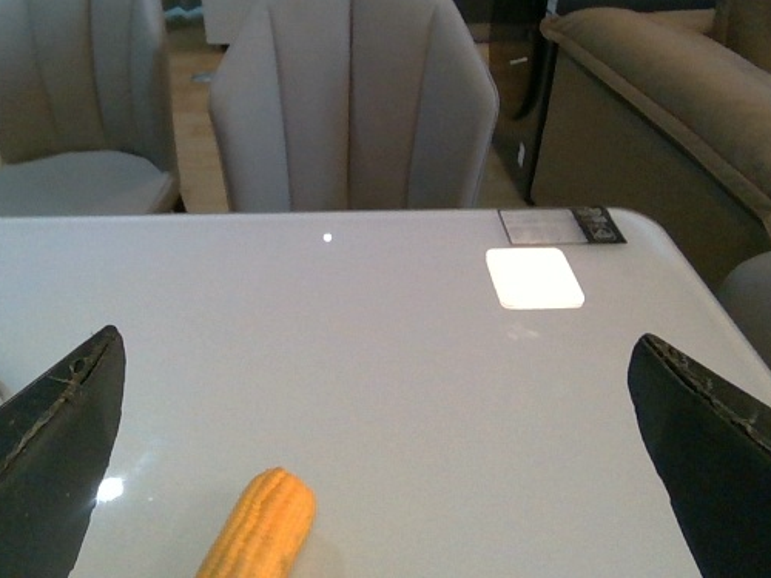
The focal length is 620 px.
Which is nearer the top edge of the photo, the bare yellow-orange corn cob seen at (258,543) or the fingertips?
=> the fingertips
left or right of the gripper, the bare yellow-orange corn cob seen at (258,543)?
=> left
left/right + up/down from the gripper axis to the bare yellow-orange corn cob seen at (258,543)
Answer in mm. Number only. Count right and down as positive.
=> [-49, 281]
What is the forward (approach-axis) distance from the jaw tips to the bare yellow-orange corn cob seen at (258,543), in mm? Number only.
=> 141
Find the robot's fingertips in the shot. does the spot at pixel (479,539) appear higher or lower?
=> lower
